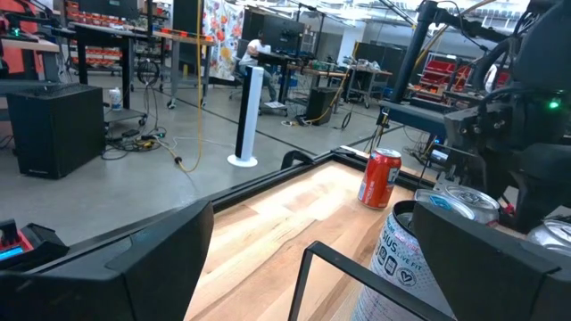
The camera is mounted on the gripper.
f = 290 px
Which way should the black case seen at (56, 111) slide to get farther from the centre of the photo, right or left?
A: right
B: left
B: left

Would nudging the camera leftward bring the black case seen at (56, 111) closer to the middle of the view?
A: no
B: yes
B: yes

